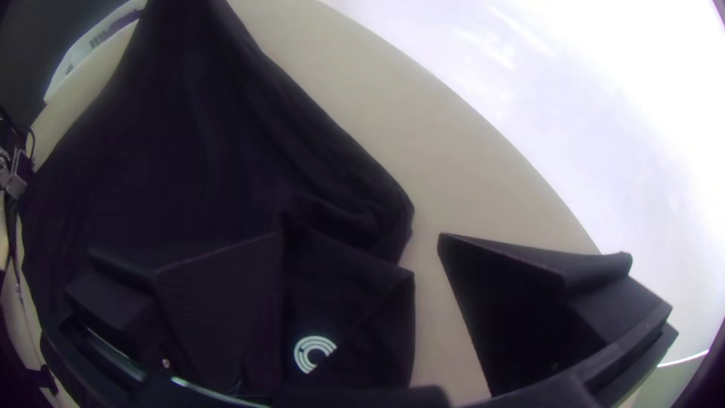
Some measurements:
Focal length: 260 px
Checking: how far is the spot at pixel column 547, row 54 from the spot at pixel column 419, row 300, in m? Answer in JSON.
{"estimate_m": 0.337}
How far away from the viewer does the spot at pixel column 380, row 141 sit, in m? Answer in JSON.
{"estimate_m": 0.249}
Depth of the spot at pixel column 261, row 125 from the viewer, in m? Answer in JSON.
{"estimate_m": 0.226}
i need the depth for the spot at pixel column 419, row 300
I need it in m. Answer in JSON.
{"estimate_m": 0.184}
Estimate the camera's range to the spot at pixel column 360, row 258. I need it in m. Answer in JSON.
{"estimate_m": 0.162}
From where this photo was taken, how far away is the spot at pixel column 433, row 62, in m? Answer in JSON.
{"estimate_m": 0.401}
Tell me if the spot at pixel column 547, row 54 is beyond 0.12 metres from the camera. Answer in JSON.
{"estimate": true}
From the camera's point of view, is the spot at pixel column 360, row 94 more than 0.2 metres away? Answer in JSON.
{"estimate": true}
